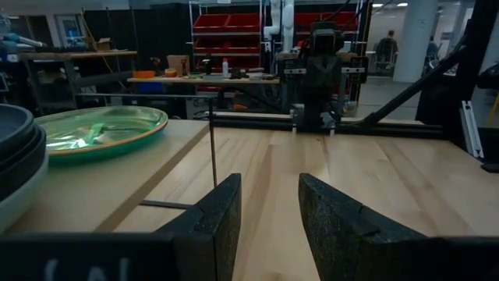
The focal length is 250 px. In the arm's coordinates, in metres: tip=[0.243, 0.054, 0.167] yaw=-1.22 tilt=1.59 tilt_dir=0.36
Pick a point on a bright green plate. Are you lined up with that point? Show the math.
Bright green plate: at (92, 133)
Going straight down, the gripper lands: below the image
Offset right in the image ≈ -0.187 m
Offset up in the image ≈ 0.169 m
Image right, in the arm's axes = (cos(yaw), sin(yaw)) = (cos(-1.22), sin(-1.22)) = (0.344, -0.939)
Image up, in the arm's axes = (-sin(yaw), cos(yaw)) = (0.939, 0.344)
Move = offset right × image right + offset up × image up = -0.187 × (0.344, -0.939) + 0.169 × (0.939, 0.344) = (0.094, 0.234) m
New position = tip + move = (0.243, 0.054) + (0.094, 0.234) = (0.337, 0.288) m
Distance to move = √(0.094² + 0.234²) = 0.252 m
Lined up (within 0.02 m)? 0.252 ≥ 0.02, so no
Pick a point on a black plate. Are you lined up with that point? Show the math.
Black plate: at (19, 171)
Going straight down, the gripper lands: below the image
Offset right in the image ≈ -0.120 m
Offset up in the image ≈ 0.010 m
Image right, in the arm's axes = (cos(yaw), sin(yaw)) = (cos(-1.22), sin(-1.22)) = (0.344, -0.939)
Image up, in the arm's axes = (-sin(yaw), cos(yaw)) = (0.939, 0.344)
Move = offset right × image right + offset up × image up = -0.120 × (0.344, -0.939) + 0.010 × (0.939, 0.344) = (-0.032, 0.116) m
New position = tip + move = (0.243, 0.054) + (-0.032, 0.116) = (0.211, 0.170) m
Distance to move = √((-0.032)² + 0.116²) = 0.120 m
Lined up (within 0.02 m)? 0.120 ≥ 0.02, so no
